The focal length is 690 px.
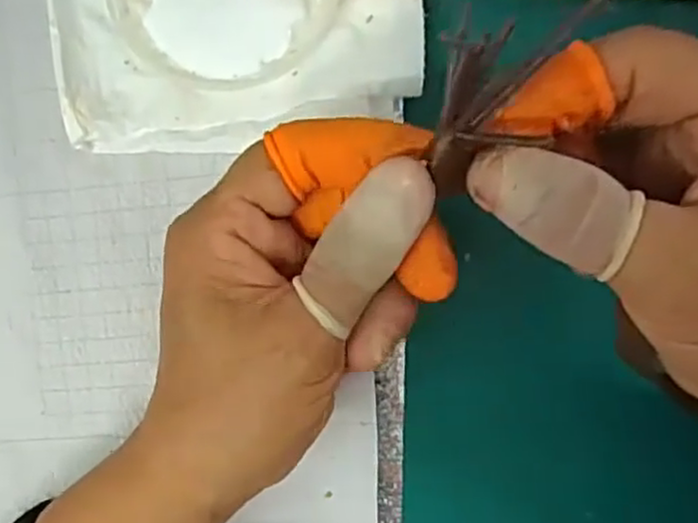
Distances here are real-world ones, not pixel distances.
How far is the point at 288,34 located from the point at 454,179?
0.118m

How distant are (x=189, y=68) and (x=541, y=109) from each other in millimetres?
140

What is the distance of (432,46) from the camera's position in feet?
0.869

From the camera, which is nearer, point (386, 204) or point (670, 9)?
point (386, 204)

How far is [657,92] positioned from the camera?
0.605 ft

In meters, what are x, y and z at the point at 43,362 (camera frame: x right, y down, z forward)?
(-0.125, 0.042, 0.264)

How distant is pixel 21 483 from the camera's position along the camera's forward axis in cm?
26.2

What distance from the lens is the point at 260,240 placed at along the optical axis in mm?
193

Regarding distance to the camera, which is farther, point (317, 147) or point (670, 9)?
point (670, 9)

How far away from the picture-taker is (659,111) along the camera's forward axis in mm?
188

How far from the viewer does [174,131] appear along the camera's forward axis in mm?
265

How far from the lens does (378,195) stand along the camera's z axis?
180 mm

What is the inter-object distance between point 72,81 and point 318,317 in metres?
0.152

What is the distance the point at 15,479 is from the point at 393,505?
15.6cm

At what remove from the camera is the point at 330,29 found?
0.893 feet

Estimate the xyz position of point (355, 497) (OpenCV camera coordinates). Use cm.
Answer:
(0.1, 9.4, 26.8)

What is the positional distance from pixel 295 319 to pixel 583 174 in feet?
0.251

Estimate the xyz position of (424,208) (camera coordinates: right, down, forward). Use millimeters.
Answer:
(17, -12, 183)

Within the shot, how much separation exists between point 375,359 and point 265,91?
0.123 meters

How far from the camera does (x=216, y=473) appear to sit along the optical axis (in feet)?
0.625
